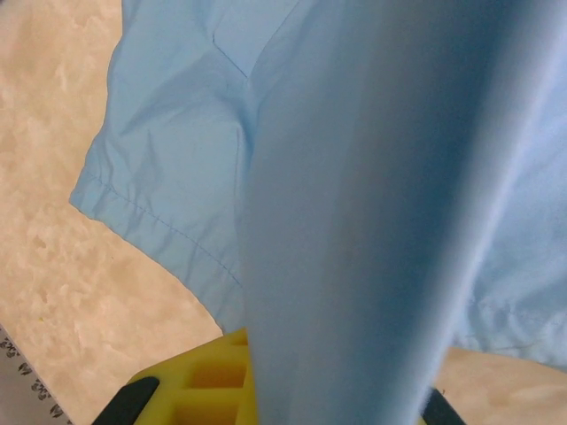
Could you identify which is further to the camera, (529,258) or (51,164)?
(51,164)

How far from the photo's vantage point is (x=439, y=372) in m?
0.20

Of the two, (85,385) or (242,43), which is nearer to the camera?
(242,43)

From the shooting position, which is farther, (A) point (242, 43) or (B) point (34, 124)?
(B) point (34, 124)

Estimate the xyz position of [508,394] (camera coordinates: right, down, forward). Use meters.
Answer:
(0.132, 0.103, 0.197)

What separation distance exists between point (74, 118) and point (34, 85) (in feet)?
0.14

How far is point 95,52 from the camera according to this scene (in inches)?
9.27

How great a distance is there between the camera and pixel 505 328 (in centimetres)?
18.9

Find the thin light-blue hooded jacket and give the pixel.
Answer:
(354, 220)

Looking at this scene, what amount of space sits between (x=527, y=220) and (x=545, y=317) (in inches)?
2.07

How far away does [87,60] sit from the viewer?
239mm

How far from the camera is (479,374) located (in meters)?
0.20

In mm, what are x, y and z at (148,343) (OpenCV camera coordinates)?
(-103, 103, 276)

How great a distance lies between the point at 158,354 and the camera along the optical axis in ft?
0.90

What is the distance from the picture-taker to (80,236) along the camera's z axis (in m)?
0.28

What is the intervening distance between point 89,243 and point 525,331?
299 millimetres

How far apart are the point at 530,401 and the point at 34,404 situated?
0.46m

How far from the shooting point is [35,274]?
30.2 centimetres
